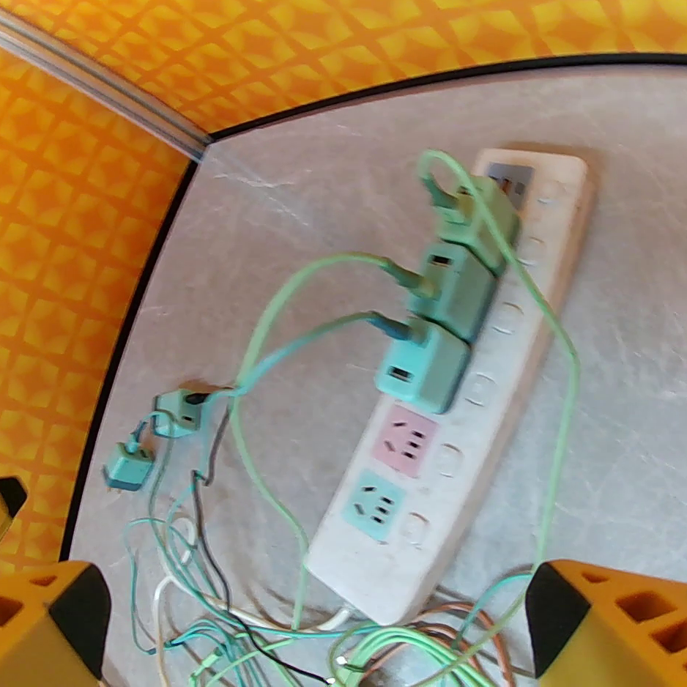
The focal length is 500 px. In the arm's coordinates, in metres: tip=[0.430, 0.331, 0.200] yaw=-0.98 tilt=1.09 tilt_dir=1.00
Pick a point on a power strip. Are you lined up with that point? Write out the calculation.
Power strip: at (396, 566)
Going straight down, the gripper lands at: (531, 557)
Error right in the image ≈ -0.070 m
Error up in the image ≈ 0.005 m
Image right, in the arm's axes = (cos(yaw), sin(yaw)) = (cos(-0.98), sin(-0.98)) = (0.557, -0.830)
Image up, in the arm's axes = (-sin(yaw), cos(yaw)) = (0.830, 0.557)
Move = error right × image right + error up × image up = -0.070 × (0.557, -0.830) + 0.005 × (0.830, 0.557) = (-0.035, 0.061) m
Goal = tip + move = (0.430, 0.331) + (-0.035, 0.061) = (0.395, 0.392) m
Distance to move = √((-0.035)² + 0.061²) = 0.070 m
Lined up (within 0.02 m)? 0.070 ≥ 0.02, so no
